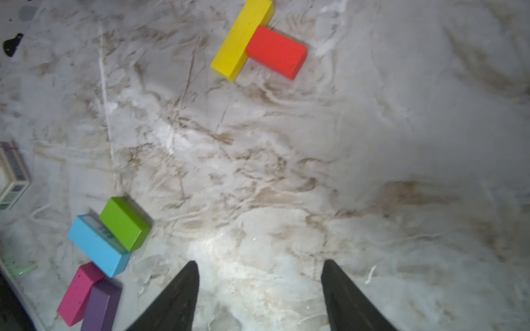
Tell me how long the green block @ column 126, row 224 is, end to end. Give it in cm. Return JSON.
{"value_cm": 6.3}
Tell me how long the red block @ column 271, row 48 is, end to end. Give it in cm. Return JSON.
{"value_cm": 6.2}
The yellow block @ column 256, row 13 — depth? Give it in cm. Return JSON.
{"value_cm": 20.3}
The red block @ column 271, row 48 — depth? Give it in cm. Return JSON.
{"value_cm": 19.4}
